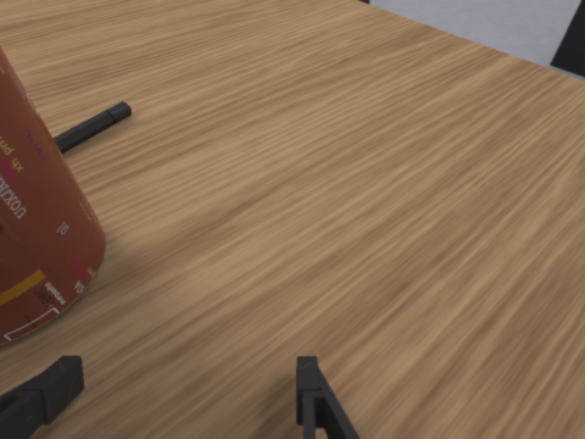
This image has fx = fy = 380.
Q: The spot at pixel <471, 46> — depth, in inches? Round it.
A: About 11 in
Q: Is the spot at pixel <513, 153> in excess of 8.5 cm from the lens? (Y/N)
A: Y
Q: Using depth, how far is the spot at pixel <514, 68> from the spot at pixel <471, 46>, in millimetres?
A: About 40 mm
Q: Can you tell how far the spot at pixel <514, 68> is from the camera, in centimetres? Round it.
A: About 25 cm
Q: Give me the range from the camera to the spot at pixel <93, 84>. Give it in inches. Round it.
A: About 10 in
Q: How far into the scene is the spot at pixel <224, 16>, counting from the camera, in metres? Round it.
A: About 0.32 m
